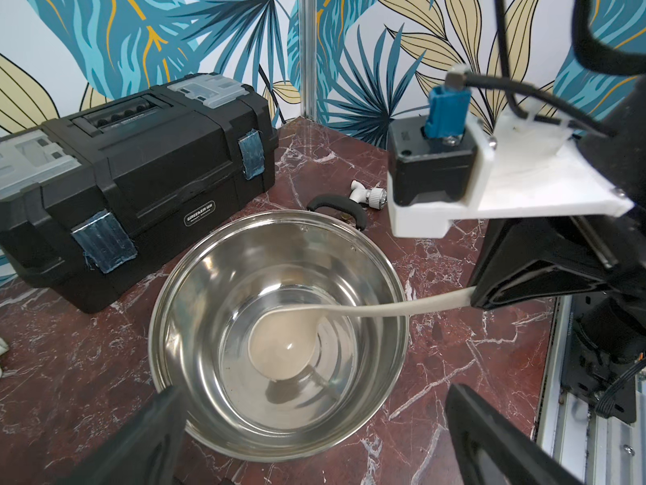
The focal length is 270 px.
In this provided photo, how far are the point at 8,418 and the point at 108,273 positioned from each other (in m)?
0.177

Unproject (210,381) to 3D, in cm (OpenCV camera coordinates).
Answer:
(-13.2, 15.3, 31.5)

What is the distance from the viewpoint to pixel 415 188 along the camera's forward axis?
119 millimetres

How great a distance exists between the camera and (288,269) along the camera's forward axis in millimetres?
411

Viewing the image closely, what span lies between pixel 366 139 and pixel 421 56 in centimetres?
24.5

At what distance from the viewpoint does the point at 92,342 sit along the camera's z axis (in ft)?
1.189

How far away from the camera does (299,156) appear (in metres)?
0.682

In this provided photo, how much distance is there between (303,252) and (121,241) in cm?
24.2

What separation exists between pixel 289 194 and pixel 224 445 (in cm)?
45.0

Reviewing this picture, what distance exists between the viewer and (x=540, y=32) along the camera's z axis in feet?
1.584

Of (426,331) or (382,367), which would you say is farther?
(426,331)

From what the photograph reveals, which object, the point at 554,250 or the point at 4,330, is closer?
the point at 554,250

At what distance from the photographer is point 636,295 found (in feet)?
0.354

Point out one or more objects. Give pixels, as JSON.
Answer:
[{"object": "cream spoon", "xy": [282, 348]}]

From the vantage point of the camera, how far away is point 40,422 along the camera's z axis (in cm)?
30.2

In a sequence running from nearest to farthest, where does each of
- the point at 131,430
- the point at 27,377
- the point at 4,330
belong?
the point at 131,430
the point at 27,377
the point at 4,330

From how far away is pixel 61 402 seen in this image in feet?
1.035

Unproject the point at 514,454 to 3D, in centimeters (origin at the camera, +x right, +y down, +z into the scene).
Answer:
(4.6, 4.7, 6.6)
